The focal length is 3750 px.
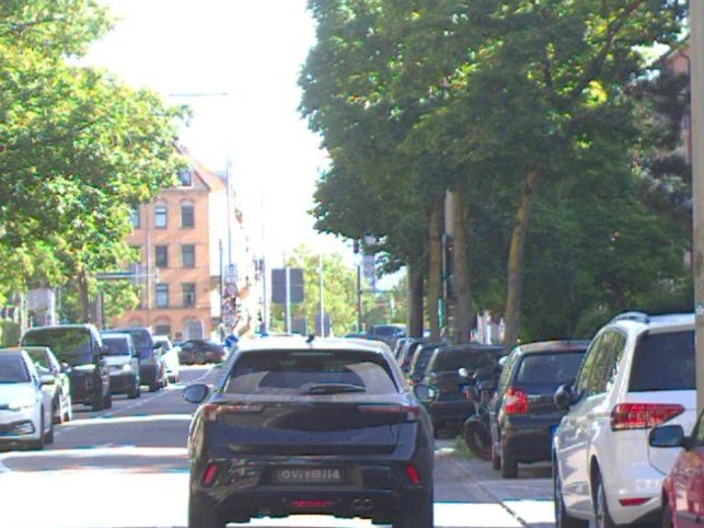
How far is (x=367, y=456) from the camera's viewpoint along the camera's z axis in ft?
85.2

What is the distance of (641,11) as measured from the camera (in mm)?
48247

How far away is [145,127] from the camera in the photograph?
76156 mm

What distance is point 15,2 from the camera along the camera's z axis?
76786 millimetres

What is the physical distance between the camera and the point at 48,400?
173 feet

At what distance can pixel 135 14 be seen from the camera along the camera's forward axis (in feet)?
249

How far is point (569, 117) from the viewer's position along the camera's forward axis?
47227mm

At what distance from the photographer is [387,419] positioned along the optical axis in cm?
2611

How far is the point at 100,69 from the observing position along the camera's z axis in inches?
2931
